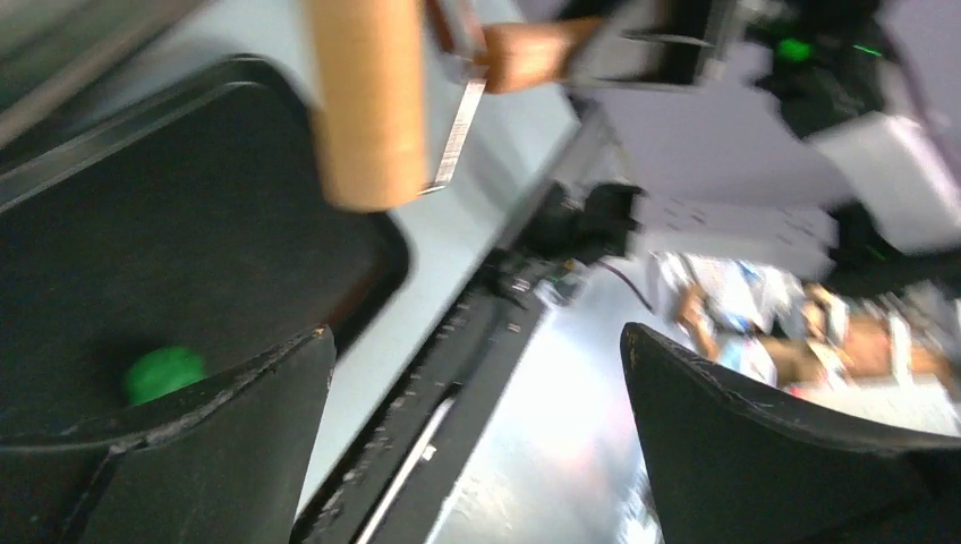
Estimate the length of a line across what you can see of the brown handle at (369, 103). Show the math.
Physical size: about 4.0 cm
Endpoints: (323, 106), (425, 101)
Size in pixels = sqrt((425 - 323)^2 + (106 - 101)^2) = 102 px
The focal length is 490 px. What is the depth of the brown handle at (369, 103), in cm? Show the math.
Distance = focal length * physical size / size in pixels = 490 * 4.0 / 102 = 19.2 cm
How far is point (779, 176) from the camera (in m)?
0.76
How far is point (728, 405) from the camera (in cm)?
8.3
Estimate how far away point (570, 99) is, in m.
0.79
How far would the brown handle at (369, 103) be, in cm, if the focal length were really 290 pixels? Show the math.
Distance = focal length * physical size / size in pixels = 290 * 4.0 / 102 = 11.4 cm
